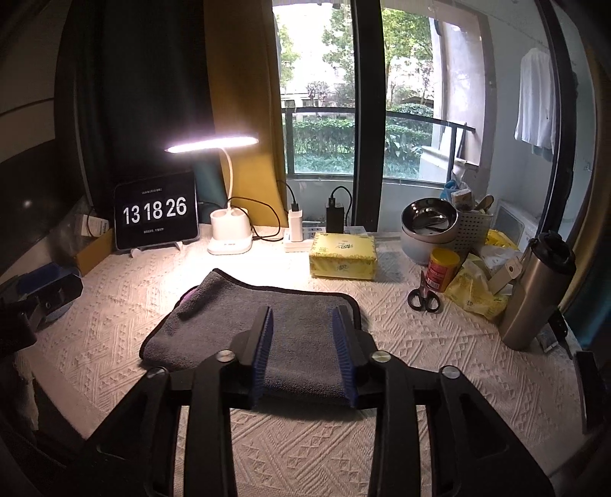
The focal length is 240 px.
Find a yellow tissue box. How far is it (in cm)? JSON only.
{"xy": [343, 255], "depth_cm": 40.7}
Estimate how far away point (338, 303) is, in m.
0.362
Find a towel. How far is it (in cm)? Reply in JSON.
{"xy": [302, 338], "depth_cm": 30.4}
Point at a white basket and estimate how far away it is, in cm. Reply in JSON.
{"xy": [474, 228], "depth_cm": 40.5}
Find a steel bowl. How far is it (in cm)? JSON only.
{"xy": [430, 220], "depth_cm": 43.4}
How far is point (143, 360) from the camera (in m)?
0.258
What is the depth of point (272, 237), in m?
0.576
